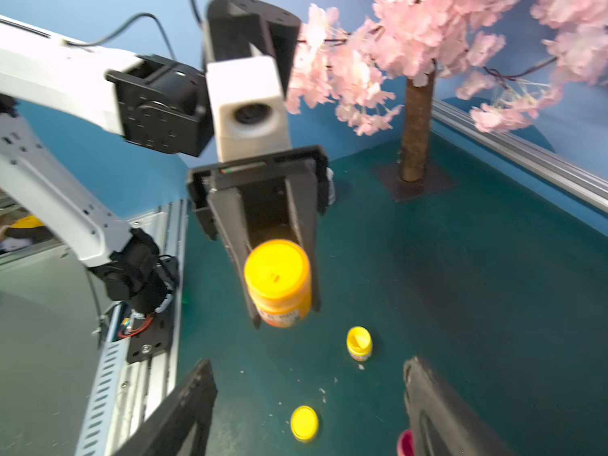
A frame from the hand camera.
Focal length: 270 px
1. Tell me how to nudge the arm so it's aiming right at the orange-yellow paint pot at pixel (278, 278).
14 mm left, 7 mm up.
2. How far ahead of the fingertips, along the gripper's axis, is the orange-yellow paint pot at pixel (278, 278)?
Approx. 43 mm.
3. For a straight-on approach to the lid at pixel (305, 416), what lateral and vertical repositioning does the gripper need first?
1 mm left, 272 mm down.
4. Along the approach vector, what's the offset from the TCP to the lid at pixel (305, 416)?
Approx. 143 mm.
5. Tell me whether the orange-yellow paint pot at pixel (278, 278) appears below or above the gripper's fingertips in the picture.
Above.
